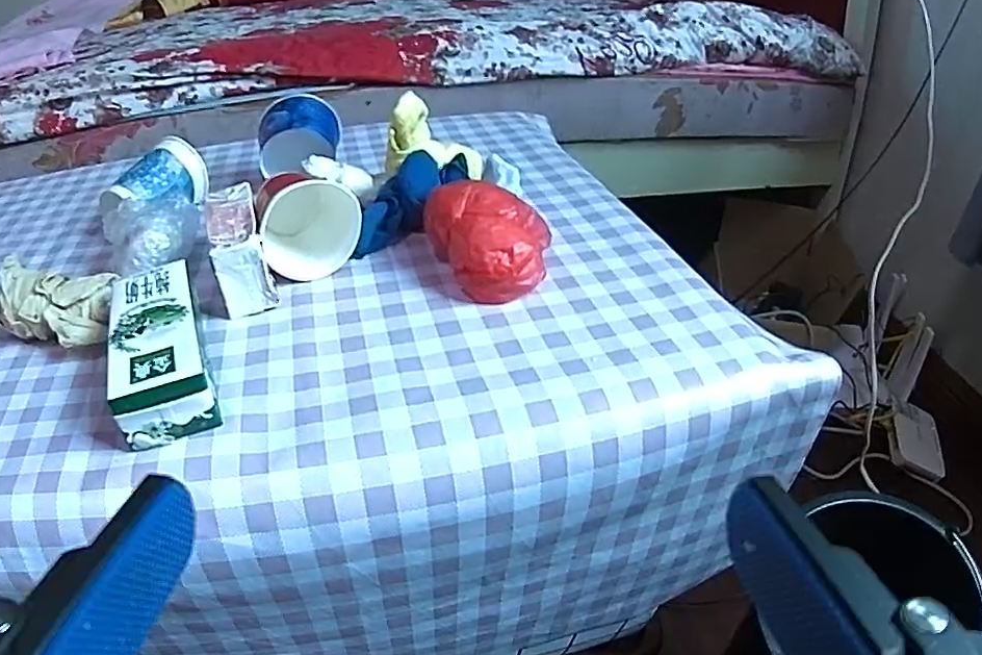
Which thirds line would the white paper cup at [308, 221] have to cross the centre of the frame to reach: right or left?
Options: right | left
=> right
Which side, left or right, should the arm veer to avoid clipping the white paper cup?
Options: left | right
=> right
